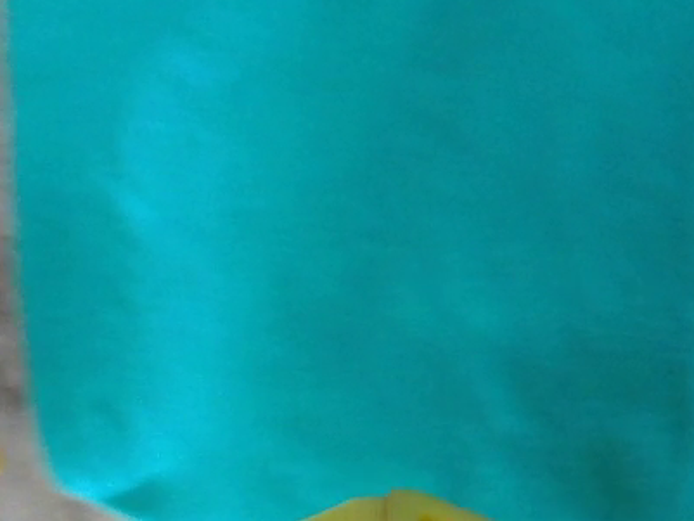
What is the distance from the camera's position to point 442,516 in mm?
81

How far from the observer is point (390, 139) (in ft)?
0.42

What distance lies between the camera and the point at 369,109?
0.425 ft

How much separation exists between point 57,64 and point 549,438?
151 mm

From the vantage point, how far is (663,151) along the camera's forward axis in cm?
9.8

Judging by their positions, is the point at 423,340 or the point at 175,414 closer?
the point at 423,340

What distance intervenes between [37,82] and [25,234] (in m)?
0.04

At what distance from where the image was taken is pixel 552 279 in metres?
0.11

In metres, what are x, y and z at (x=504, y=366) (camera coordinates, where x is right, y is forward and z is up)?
(0.028, 0.117, -0.019)

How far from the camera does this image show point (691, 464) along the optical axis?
0.10 m

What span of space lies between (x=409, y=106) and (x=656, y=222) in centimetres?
4.9

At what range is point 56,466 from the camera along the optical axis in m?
0.20

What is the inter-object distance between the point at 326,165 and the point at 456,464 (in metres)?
0.06

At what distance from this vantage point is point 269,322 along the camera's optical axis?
0.15 m

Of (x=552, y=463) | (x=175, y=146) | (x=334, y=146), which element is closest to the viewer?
(x=552, y=463)

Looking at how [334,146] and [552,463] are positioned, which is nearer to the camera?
[552,463]

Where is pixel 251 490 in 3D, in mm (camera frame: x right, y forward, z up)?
(-22, 154, -52)

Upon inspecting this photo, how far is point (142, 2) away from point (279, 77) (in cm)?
4.5

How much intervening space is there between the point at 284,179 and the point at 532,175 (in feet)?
0.18

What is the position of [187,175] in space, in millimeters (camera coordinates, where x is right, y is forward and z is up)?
(-36, 157, 19)

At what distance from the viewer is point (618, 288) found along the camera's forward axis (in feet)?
0.34

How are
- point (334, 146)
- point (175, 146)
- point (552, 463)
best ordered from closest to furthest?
1. point (552, 463)
2. point (334, 146)
3. point (175, 146)
